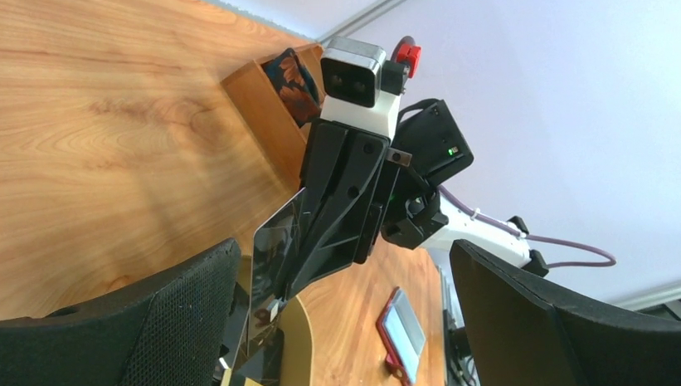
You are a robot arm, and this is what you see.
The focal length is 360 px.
Operator: Now determine: point (60,207) or point (176,36), which is farther from the camera?
Robot: Point (176,36).
Operator: Point (150,241) — depth?
Robot: 22.9 cm.
Operator: Between point (294,140) and point (150,241), how far is it?
Robot: 21.0 cm.
Operator: Hey, which is nearer the camera, point (131,212) or point (294,140)?
Robot: Point (131,212).
Operator: How far does the camera sit from point (396,117)?
Robot: 27.6 cm.
Operator: Distance from point (396,117) to point (60,207)?
Robot: 21.9 cm.
Operator: At what distance from the camera does point (304,264) appear?
Robot: 22.1 cm.
